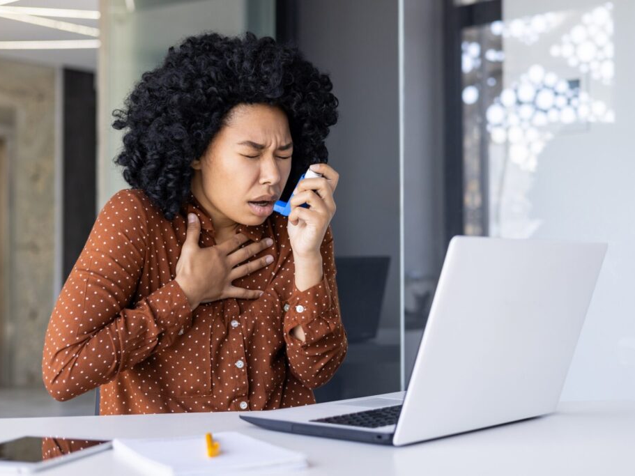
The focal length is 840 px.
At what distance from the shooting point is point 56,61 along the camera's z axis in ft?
22.6

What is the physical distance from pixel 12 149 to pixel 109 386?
589 centimetres

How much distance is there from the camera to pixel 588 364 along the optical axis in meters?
2.63

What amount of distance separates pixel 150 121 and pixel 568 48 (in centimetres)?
161

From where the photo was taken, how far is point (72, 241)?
7.17m

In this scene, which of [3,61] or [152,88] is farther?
[3,61]

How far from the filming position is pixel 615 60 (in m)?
2.62

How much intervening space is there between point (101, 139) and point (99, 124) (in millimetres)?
102

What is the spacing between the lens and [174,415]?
3.93ft

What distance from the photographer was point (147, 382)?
60.8 inches

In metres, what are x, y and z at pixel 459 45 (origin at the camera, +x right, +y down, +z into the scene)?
(0.51, -0.69, 3.01)

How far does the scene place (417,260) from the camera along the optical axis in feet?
9.98

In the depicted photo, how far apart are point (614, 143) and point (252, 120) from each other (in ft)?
4.68

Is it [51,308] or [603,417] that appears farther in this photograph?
[51,308]

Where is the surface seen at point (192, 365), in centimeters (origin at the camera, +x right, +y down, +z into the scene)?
(-23, 23, 155)

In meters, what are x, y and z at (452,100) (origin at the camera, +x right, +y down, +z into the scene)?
(0.49, -0.50, 3.02)

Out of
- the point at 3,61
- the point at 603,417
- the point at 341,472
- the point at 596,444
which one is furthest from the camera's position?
the point at 3,61

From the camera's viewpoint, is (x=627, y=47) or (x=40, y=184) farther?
(x=40, y=184)

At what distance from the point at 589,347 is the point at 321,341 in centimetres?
136

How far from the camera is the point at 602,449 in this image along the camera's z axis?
1.00m

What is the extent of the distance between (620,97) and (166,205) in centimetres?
162

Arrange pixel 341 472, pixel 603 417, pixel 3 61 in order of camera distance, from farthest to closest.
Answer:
1. pixel 3 61
2. pixel 603 417
3. pixel 341 472

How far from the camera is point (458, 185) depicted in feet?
9.82
